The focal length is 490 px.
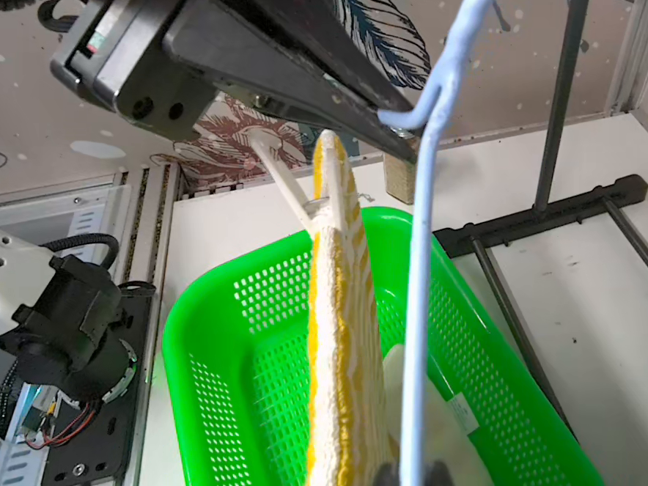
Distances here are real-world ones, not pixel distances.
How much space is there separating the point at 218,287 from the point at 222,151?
0.319 meters

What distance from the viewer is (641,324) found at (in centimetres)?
49.8

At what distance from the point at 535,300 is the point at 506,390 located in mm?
167

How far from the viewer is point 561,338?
0.506 metres

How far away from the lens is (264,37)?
14.9 cm

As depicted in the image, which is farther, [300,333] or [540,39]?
[540,39]

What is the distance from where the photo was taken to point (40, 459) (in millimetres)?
538

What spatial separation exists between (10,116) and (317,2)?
697 mm

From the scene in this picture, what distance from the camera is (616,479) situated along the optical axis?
0.419 metres

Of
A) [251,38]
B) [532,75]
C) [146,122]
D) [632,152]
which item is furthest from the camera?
[532,75]

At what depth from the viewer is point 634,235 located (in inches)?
21.85

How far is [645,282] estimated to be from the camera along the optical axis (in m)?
0.525

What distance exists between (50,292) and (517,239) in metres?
0.492

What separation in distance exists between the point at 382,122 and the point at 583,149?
25.34 inches

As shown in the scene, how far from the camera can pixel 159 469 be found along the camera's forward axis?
0.513 m

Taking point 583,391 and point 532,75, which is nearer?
point 583,391

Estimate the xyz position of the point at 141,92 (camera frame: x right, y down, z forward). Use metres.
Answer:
(-0.054, -0.044, 0.161)

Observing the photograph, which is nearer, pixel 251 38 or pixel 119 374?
pixel 251 38

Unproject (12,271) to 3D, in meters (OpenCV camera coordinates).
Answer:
(-0.244, 0.019, 0.452)

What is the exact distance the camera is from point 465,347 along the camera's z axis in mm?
457

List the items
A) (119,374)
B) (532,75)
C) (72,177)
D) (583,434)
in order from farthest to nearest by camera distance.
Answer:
(72,177), (532,75), (119,374), (583,434)

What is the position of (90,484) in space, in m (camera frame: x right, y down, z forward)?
(-0.206, 0.204, 0.516)

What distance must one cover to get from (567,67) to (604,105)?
41.9 centimetres
